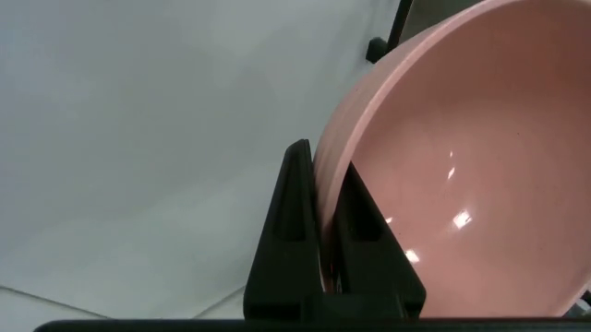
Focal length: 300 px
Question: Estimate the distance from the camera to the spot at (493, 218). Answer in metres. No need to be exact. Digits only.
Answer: 0.17

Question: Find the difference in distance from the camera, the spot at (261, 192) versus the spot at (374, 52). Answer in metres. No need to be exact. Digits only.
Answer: 0.06

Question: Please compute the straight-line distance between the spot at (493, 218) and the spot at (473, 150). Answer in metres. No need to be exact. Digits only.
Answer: 0.04

